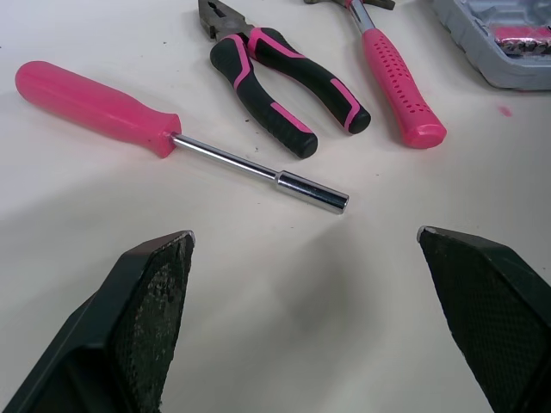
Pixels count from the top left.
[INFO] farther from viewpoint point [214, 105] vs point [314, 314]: point [214, 105]
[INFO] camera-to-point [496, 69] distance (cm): 22
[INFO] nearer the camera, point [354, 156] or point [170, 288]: point [170, 288]
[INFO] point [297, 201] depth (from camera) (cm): 15
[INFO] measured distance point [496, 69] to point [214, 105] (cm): 18
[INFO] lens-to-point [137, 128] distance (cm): 16
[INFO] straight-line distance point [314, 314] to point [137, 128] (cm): 11
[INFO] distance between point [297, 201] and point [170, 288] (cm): 8
